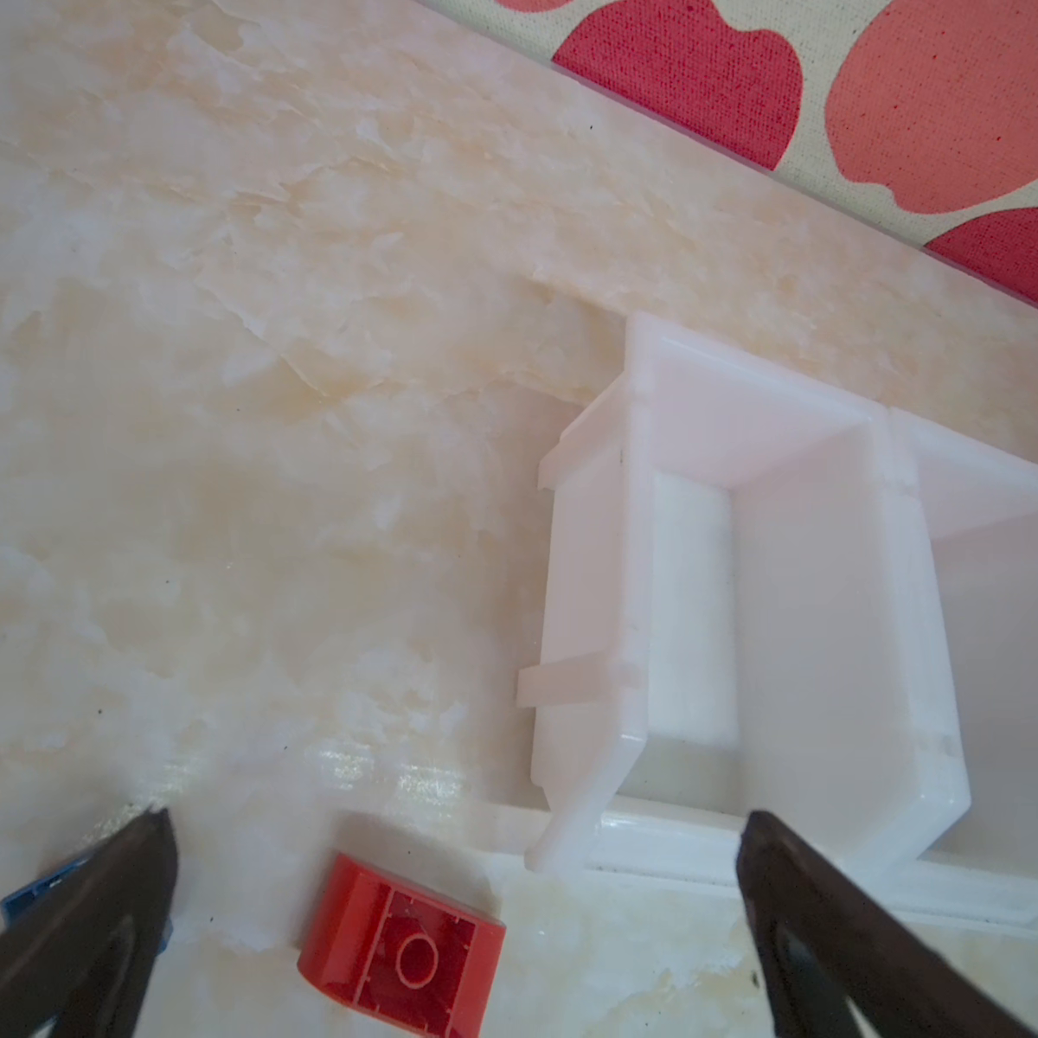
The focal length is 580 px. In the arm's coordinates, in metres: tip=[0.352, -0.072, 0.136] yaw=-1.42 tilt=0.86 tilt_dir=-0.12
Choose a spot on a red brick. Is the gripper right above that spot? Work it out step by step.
Red brick: at (400, 952)
Going straight down, the gripper lands at: (343, 788)
Offset right in the image ≈ 0.018 m
Offset up in the image ≈ -0.043 m
Image right, in the arm's axes = (cos(yaw), sin(yaw)) = (cos(-1.42), sin(-1.42)) = (0.150, -0.989)
Image up, in the arm's axes = (-sin(yaw), cos(yaw)) = (0.989, 0.150)
Move = offset right * image right + offset up * image up = 0.018 * (0.150, -0.989) + (-0.043) * (0.989, 0.150) = (-0.040, -0.024) m
New position = tip + move = (0.352, -0.072) + (-0.040, -0.024) = (0.312, -0.096) m
Length of the move = sqrt((-0.040)^2 + (-0.024)^2) = 0.047 m
Lined up (within 0.02 m)? 0.047 >= 0.02, so no
